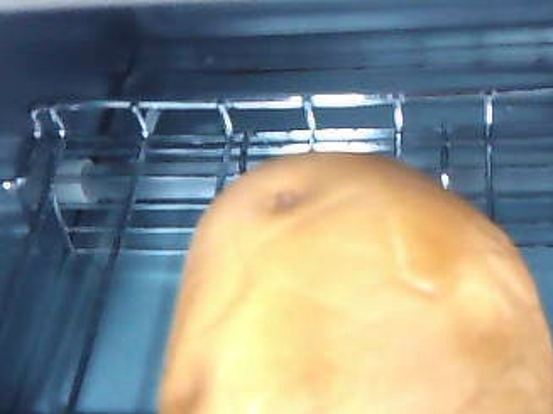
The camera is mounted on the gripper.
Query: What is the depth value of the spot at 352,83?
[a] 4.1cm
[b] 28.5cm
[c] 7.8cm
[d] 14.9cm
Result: b
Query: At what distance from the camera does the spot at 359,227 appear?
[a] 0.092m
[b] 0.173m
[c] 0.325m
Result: a
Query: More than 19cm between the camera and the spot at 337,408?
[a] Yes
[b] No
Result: b
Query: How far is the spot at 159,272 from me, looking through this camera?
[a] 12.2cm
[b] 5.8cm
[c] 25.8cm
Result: c
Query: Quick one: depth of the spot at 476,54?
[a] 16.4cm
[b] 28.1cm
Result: b
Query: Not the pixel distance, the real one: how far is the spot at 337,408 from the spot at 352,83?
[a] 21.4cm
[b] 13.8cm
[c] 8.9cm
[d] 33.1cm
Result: a
